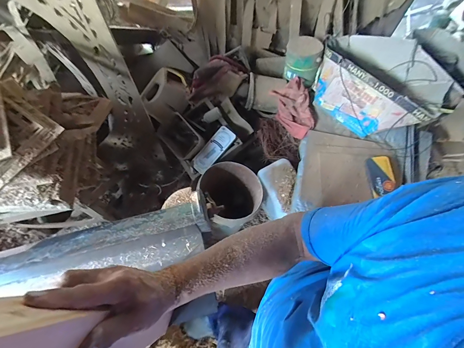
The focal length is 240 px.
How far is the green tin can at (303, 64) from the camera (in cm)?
116.6
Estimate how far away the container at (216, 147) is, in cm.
122.8
